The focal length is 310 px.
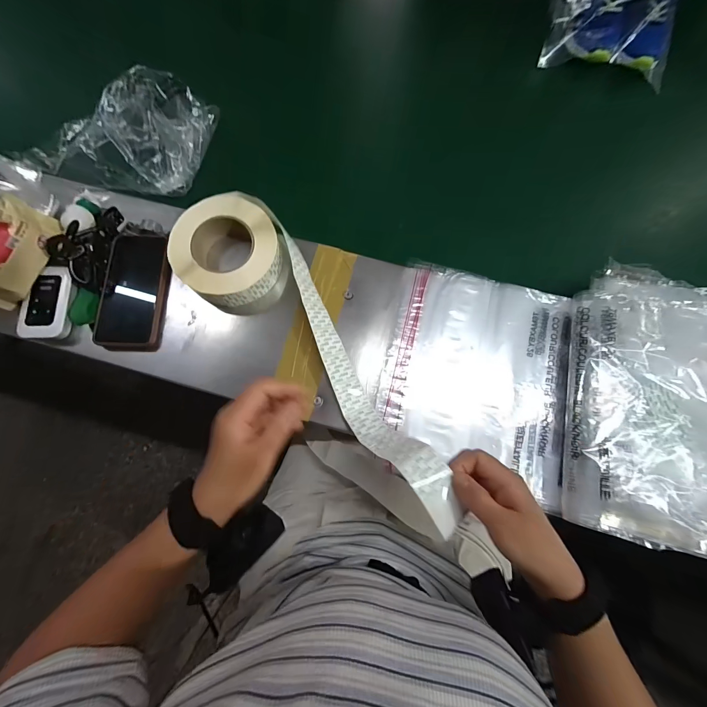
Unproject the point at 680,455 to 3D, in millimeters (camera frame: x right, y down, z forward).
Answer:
(359, 112, 345)

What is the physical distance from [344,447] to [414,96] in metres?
1.085

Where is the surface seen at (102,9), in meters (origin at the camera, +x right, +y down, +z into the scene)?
(-0.569, -0.779, 0.711)

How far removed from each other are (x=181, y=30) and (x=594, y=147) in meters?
1.021

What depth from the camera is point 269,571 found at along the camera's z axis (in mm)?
398

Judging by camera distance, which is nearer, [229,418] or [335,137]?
[229,418]

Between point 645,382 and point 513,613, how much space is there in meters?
0.293

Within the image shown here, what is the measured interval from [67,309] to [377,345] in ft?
1.350

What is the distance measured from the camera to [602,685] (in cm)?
25.4

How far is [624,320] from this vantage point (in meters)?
0.373

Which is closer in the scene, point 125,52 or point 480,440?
point 480,440

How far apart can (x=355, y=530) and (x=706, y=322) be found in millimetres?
511

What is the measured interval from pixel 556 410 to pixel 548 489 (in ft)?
0.315

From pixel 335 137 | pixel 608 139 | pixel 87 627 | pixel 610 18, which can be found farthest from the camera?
pixel 335 137

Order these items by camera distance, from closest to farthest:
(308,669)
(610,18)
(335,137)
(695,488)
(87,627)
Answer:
1. (308,669)
2. (87,627)
3. (695,488)
4. (610,18)
5. (335,137)

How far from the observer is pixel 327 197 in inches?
45.49

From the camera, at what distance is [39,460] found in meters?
1.144

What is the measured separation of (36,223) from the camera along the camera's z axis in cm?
40.6

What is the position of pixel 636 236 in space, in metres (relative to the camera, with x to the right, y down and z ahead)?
(0.574, -0.238, 0.637)

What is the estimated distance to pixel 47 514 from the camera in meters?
1.013

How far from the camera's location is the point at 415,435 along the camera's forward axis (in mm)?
388

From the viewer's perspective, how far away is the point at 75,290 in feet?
1.382

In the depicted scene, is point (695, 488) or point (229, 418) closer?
point (229, 418)
